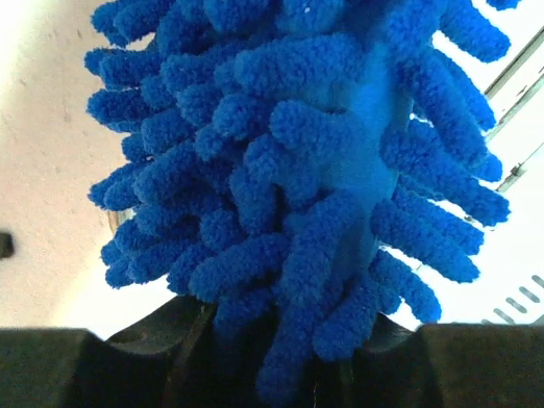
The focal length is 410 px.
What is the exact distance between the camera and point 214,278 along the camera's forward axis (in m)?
0.083

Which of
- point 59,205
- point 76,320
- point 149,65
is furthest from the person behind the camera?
point 76,320

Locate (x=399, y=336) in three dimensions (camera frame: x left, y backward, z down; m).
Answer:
(-0.023, -0.073, 0.024)

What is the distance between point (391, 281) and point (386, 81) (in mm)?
43

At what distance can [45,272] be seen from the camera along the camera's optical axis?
0.318 metres

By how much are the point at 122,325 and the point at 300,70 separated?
1.008ft

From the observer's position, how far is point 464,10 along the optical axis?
0.081m

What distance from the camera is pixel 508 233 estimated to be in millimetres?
261

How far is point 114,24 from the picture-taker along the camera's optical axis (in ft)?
0.311

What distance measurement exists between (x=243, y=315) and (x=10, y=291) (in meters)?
0.325

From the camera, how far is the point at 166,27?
85 millimetres

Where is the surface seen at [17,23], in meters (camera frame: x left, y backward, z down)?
(0.164, -0.263, -0.116)

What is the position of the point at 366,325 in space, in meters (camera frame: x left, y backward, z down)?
(-0.018, -0.078, 0.023)

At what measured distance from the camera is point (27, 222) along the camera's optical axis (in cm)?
30.7

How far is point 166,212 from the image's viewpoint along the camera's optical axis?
8.8cm

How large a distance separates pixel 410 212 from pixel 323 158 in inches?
1.18

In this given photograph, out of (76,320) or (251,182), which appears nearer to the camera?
(251,182)

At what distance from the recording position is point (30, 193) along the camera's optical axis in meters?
0.299

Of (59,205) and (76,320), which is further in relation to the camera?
(76,320)

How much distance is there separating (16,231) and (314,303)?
310 millimetres

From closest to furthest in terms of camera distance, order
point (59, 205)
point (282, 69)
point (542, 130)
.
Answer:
point (282, 69) < point (542, 130) < point (59, 205)

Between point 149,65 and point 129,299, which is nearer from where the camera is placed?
point 149,65

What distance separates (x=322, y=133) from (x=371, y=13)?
0.024m
